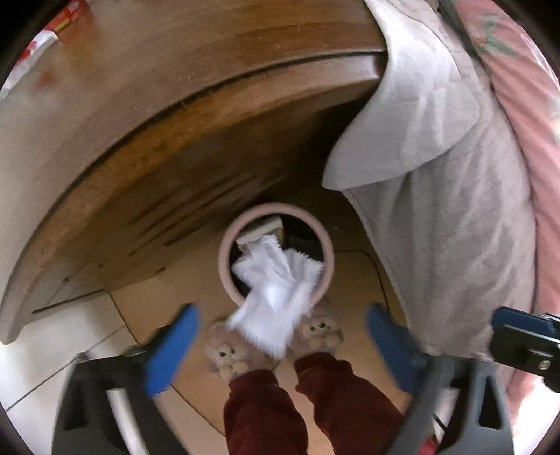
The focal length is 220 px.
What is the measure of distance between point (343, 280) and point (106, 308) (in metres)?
0.718

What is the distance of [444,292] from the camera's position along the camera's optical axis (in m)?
0.218

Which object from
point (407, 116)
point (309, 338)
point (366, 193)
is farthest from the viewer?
point (309, 338)

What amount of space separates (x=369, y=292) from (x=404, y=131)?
1.812 ft

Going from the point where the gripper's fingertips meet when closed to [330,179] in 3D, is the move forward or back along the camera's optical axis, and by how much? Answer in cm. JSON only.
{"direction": "forward", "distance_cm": 9.8}

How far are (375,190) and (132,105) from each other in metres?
0.267

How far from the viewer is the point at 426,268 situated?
9.12 inches

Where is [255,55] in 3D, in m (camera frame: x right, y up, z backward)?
(-0.012, 0.085, -0.073)

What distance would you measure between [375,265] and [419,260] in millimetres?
388

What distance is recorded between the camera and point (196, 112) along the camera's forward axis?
0.079 m

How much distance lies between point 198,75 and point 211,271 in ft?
1.743

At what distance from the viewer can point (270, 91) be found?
8.6 cm

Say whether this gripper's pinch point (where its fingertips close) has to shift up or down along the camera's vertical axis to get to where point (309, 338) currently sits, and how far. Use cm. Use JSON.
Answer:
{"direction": "down", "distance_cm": 22.4}

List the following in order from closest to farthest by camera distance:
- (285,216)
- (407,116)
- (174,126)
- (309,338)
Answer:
(174,126)
(407,116)
(285,216)
(309,338)

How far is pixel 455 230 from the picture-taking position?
0.174 meters

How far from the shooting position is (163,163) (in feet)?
0.280

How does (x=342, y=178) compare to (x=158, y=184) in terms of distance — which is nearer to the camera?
(x=158, y=184)

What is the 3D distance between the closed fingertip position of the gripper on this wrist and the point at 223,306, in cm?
47.3

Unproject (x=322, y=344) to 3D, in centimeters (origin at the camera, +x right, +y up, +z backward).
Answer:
(10.7, -28.0, -51.2)

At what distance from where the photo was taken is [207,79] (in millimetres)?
69

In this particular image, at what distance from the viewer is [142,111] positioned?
6.3cm

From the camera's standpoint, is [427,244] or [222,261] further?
[222,261]

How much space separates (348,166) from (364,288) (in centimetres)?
49.6

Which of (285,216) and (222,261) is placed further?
(285,216)

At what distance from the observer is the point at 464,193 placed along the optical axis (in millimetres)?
151

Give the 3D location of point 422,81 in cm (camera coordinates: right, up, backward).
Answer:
(10.8, 12.1, -10.6)

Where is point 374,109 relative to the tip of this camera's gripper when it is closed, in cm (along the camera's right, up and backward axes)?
(7.1, 13.4, -0.2)
